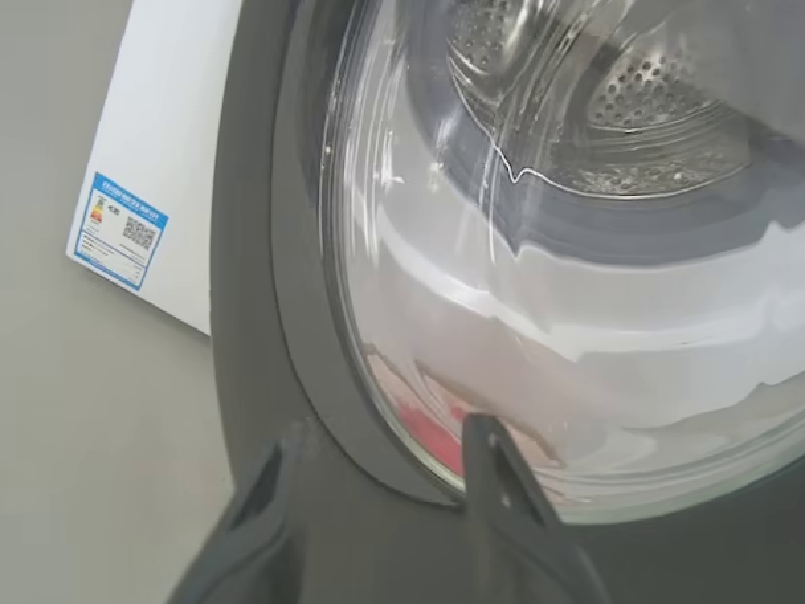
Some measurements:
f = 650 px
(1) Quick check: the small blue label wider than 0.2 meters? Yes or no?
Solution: No.
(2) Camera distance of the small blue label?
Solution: 0.633 meters.
